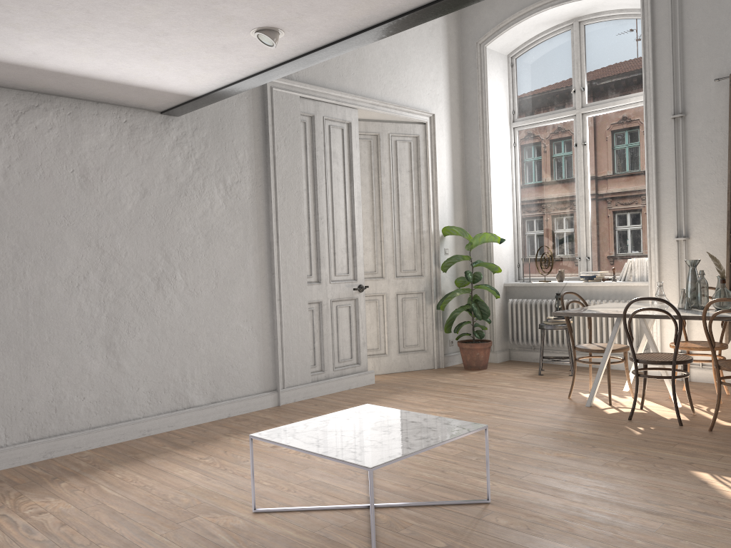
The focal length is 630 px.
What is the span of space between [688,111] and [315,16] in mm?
4320

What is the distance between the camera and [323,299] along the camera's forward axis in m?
6.09

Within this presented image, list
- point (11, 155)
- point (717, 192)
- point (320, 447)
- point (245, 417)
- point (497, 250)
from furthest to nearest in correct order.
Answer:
1. point (497, 250)
2. point (717, 192)
3. point (245, 417)
4. point (11, 155)
5. point (320, 447)

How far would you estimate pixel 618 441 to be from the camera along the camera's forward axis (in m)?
4.16

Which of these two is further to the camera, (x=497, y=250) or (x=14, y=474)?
(x=497, y=250)

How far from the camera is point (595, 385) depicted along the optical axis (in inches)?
201

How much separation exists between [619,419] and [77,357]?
395 centimetres

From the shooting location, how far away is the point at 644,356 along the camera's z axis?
4825mm

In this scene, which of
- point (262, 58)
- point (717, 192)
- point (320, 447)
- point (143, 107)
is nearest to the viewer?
point (320, 447)

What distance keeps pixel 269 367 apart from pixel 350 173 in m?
2.14

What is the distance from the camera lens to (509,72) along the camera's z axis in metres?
7.77

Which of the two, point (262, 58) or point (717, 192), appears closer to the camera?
point (262, 58)

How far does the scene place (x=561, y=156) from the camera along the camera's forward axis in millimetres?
7385

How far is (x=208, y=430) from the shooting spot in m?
4.85

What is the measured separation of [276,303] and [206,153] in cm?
141

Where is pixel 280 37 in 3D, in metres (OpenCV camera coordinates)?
(-0.45, -1.30, 3.40)

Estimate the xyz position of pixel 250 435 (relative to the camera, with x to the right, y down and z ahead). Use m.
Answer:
(-0.57, 0.78, 3.16)

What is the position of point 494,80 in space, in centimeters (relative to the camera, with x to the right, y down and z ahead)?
(154, -237, 756)

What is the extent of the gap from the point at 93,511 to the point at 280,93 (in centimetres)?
383

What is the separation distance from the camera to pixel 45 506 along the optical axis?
3369 mm

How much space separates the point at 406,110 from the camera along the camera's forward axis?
694 cm

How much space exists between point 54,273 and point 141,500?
5.86 ft

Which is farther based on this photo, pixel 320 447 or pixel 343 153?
pixel 343 153
